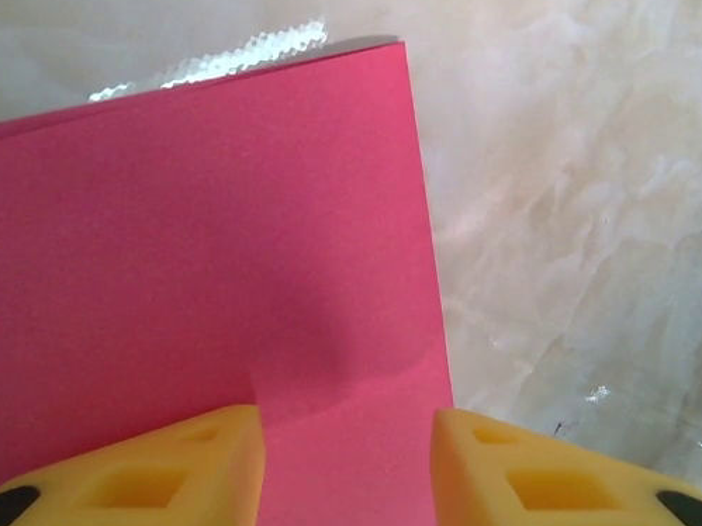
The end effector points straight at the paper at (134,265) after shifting 29 millimetres to the left and 35 millimetres up.
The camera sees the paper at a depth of 74 millimetres.
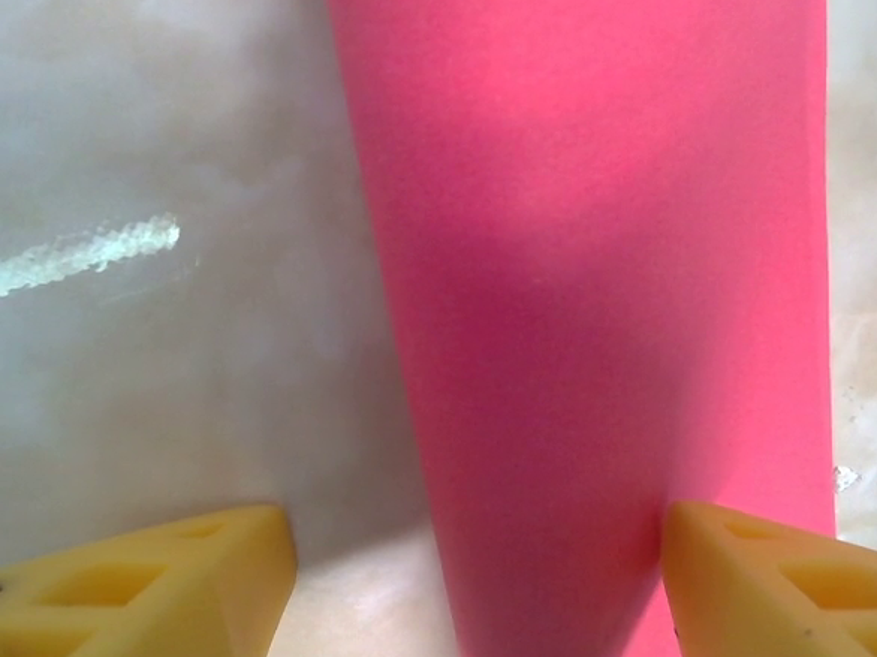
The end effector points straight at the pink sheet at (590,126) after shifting 17 millimetres to the right and 59 millimetres up.
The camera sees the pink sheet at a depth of 86 millimetres.
